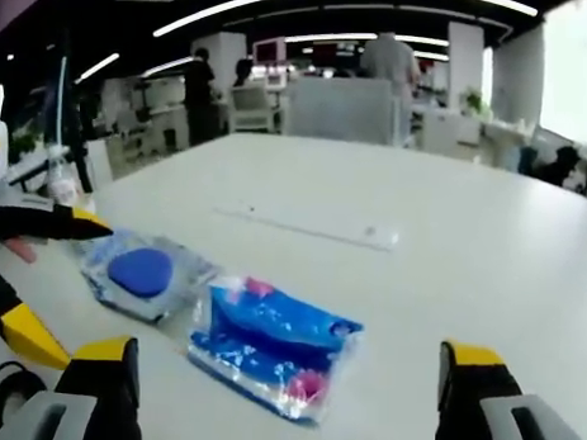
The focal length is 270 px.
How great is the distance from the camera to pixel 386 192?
0.51 m

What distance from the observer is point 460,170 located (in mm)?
642

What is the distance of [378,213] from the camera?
430 mm

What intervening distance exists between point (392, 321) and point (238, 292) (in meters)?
0.15

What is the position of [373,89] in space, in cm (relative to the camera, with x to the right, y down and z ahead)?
(35.1, -56.9, 103.8)

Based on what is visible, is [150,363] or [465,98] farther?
[465,98]

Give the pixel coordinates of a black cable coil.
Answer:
[9,388]

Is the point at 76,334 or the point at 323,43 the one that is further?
the point at 323,43

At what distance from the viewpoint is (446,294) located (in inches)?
10.27

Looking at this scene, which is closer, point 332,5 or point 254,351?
point 254,351

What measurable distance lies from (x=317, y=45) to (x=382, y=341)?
349.4cm

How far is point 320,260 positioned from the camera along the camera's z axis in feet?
1.08

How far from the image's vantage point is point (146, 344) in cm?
21.2

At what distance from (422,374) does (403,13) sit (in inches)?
225.40

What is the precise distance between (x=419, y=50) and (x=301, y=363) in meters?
6.08

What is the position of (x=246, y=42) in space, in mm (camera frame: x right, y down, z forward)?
(-1028, -4055, 5095)

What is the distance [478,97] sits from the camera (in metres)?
2.39

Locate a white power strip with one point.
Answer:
[311,222]

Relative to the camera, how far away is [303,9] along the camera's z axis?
4.00m
